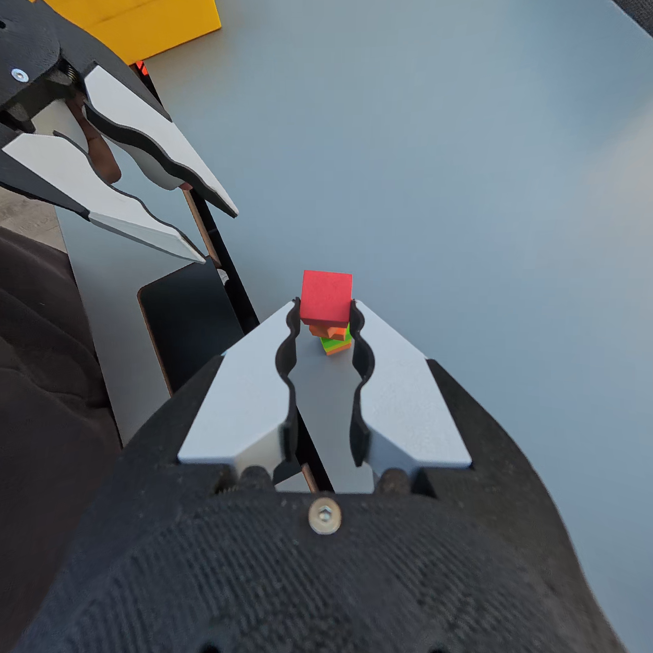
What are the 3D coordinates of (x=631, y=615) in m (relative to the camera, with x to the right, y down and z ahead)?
(0.248, 0.234, 0.222)

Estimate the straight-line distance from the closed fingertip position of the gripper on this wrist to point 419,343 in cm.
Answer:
16.4

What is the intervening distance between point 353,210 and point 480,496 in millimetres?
313

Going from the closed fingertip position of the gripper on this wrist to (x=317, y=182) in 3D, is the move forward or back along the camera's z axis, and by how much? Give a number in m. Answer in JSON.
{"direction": "forward", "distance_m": 0.178}

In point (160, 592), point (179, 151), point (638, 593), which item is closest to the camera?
point (160, 592)

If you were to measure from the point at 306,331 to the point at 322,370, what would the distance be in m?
0.045

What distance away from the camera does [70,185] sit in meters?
0.148

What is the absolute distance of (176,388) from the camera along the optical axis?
0.290 meters

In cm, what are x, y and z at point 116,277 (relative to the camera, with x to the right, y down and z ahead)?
(-24.7, -5.8, 32.3)

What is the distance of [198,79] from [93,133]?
0.289 metres

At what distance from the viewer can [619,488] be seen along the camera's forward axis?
242 mm

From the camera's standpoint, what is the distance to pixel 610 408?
0.256 metres

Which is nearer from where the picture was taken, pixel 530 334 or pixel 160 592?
pixel 160 592

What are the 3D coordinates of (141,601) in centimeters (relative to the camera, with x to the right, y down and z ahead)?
(-2.7, 4.0, 4.0)

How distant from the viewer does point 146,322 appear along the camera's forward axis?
308mm

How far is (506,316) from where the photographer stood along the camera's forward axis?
28.1 cm

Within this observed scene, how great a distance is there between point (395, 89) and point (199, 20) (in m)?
0.286

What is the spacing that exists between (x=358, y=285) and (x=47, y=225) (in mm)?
1749

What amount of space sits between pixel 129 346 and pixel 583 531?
0.472 metres

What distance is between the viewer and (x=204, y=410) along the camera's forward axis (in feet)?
0.243

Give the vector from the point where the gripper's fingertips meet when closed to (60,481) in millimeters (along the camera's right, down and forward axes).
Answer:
(-209, 136, 62)

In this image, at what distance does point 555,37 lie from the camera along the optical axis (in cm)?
34.8

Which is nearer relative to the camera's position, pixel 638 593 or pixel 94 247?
pixel 638 593

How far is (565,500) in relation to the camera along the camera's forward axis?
243mm

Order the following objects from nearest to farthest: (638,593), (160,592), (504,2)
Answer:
1. (160,592)
2. (638,593)
3. (504,2)

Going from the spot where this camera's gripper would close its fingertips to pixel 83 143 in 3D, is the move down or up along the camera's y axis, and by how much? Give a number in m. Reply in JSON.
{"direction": "up", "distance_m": 0.102}

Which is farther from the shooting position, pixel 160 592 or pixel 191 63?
pixel 191 63
